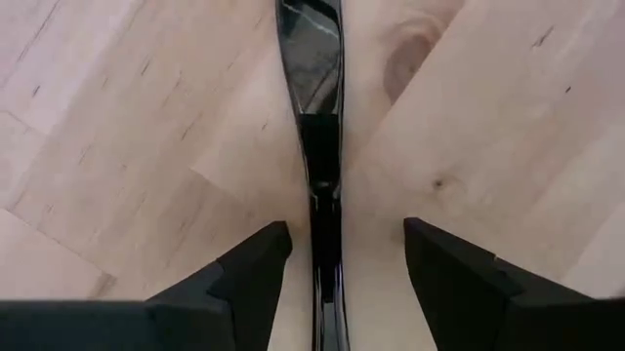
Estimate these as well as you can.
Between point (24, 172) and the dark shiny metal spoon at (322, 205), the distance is ten centimetres.
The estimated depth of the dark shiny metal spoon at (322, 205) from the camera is eleven centimetres.
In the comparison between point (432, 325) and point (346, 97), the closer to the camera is point (432, 325).
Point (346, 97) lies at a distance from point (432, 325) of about seven centimetres.
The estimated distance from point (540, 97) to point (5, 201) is eighteen centimetres.
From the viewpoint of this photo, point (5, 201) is ten centimetres away.
